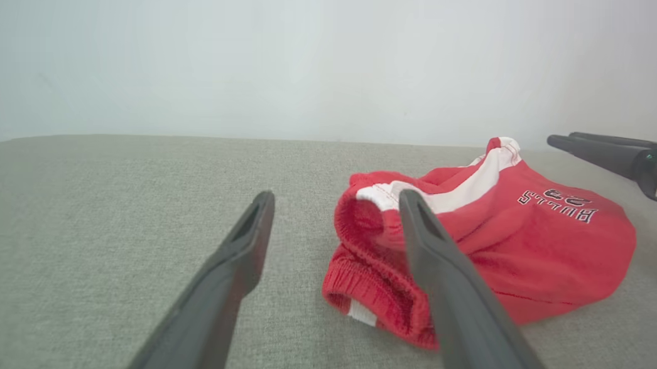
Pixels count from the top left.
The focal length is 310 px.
Question: Looking at this photo, what's the depth of the point at (x=353, y=222) (cm)? Round it. Don't use digits.
Answer: Sixteen centimetres

Question: How far do you reckon the point at (x=353, y=222) is from the point at (x=170, y=288) (cm)? Round it. Don't use digits.
Answer: Twelve centimetres

Question: Estimate the camera's range to the point at (x=190, y=12). In cm, please. Round it. Don't use digits.
Answer: Forty-five centimetres

Question: If I'm looking through this camera, how far away is the point at (x=105, y=287) (cm)? Round it. Don't use digits.
Answer: Eighteen centimetres

Question: The point at (x=541, y=124) is it farther from camera than the point at (x=170, y=288)? (yes/no)
Answer: Yes

Question: camera to the point at (x=590, y=366) distance pls
In cm, please. Round it. Don't use digits.
Answer: Eighteen centimetres

